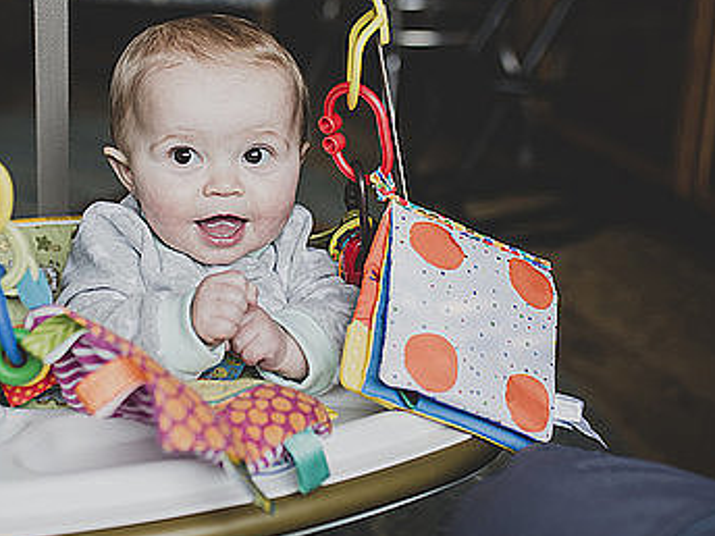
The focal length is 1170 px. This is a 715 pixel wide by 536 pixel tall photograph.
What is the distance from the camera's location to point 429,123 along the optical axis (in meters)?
2.78

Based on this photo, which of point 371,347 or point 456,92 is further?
point 456,92

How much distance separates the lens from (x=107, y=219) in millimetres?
927

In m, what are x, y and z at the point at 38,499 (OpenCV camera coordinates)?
(-0.19, 0.14, 0.68)

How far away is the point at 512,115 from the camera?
247cm

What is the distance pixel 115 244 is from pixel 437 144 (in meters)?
1.91

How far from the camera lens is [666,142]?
89.4 inches

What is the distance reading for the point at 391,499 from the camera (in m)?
0.77

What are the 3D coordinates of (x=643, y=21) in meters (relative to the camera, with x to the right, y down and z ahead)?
(0.55, -0.48, 2.31)

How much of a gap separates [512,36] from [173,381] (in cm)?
223

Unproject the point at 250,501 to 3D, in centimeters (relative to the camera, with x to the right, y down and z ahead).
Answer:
(-7, 14, 72)

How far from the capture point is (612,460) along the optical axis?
585mm

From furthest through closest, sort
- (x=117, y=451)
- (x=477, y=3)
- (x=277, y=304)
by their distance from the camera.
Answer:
(x=477, y=3) > (x=277, y=304) > (x=117, y=451)

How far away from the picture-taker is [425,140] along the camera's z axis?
2.68m

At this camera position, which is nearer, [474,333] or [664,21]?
[474,333]

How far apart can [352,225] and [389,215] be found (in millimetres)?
150

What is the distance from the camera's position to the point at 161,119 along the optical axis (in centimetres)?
86

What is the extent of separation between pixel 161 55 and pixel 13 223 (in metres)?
0.21

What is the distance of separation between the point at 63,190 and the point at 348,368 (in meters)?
0.39

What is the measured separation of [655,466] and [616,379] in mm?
1190

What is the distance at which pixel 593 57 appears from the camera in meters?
2.48

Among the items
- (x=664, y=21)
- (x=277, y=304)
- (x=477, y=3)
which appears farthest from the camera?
(x=477, y=3)
